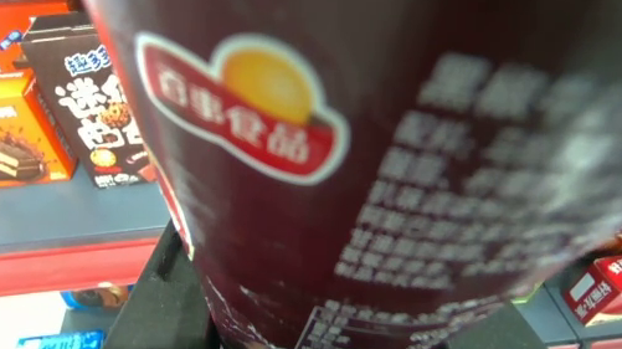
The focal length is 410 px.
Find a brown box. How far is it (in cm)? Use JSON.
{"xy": [63, 47], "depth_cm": 28.2}
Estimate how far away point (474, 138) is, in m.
0.03
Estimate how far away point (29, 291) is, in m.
0.35
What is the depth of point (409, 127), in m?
0.03
